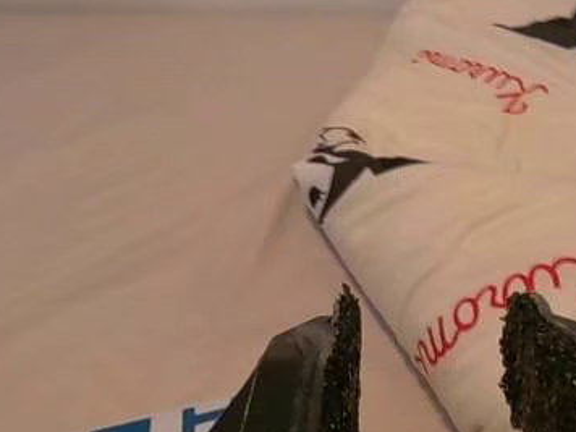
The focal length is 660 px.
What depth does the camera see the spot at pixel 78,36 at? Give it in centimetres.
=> 96.6 centimetres
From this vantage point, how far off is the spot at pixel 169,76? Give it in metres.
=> 0.839 metres
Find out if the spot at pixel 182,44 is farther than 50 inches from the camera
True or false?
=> False
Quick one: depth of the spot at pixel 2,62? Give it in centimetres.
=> 93.9 centimetres
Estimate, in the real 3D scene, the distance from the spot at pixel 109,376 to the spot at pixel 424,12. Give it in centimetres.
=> 52.7 centimetres
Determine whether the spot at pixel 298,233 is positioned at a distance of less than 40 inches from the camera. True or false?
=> True
